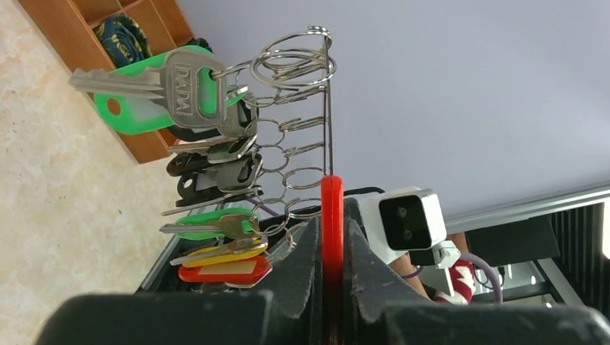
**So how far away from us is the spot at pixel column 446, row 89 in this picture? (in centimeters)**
69.4 cm

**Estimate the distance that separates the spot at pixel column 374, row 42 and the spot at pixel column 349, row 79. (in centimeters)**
8.2 cm

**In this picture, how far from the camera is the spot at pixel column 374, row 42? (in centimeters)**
66.6 cm

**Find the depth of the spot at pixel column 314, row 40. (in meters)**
0.676 m

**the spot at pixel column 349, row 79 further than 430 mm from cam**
yes

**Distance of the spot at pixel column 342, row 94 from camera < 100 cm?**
yes

